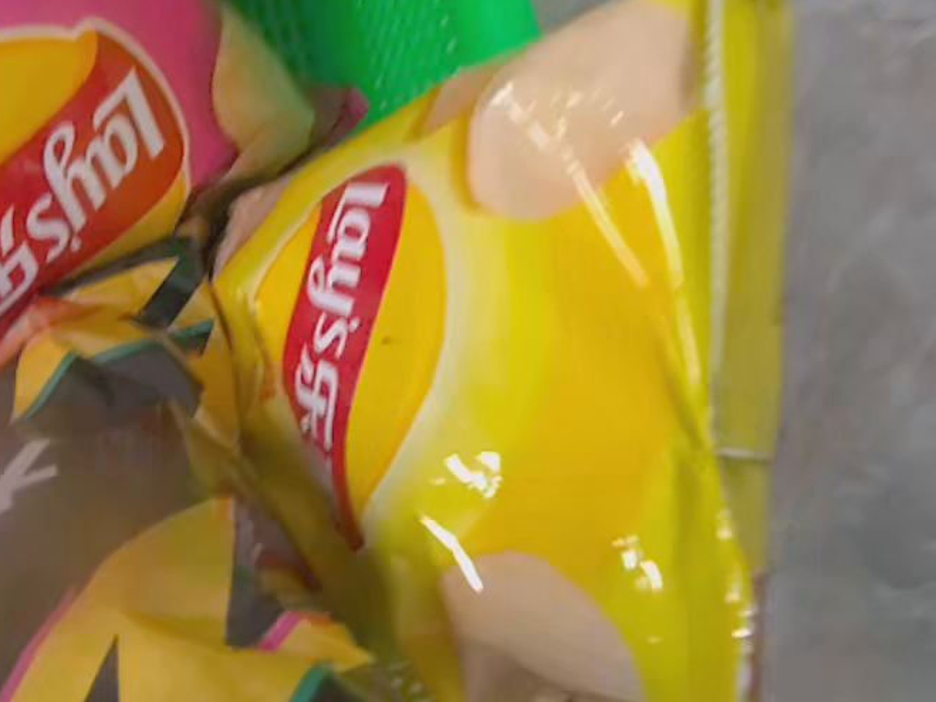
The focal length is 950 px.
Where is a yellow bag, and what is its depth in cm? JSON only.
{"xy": [504, 286], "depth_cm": 16.2}
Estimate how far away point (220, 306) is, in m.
0.203
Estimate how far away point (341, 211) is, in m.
0.188
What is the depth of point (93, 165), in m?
0.216
